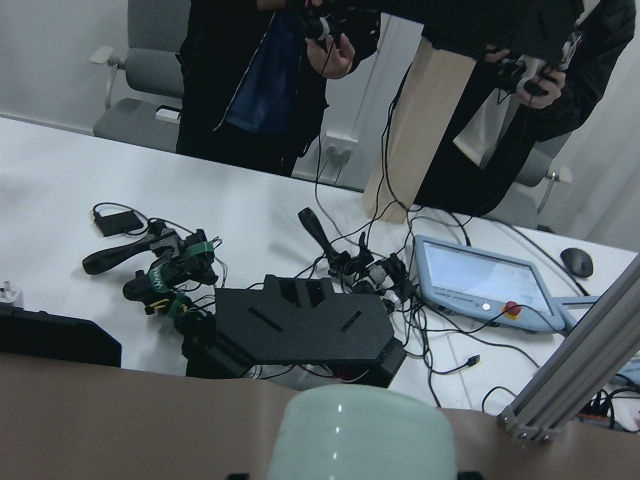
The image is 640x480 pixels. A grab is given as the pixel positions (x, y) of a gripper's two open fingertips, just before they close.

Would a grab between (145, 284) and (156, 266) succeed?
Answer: No

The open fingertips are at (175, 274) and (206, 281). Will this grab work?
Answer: No

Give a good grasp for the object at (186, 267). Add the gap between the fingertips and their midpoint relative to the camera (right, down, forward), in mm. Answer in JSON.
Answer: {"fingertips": [[173, 266], [204, 272]], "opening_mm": 43, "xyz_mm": [-186, 38, 661]}

